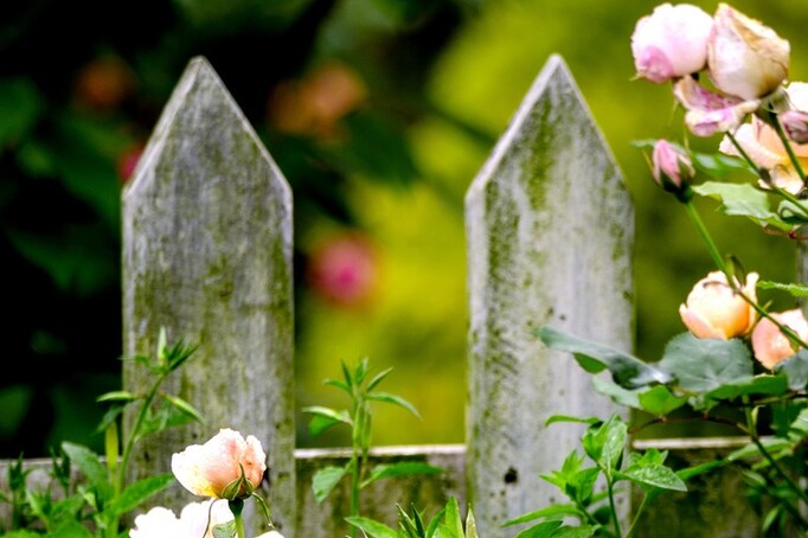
> Guess how far the green leaf at (604, 358) is from the lens. Give it in inches. Just the number.
37.6
> Along its longest axis, how long is the green leaf at (604, 358), in inches? Just the number.
2.6
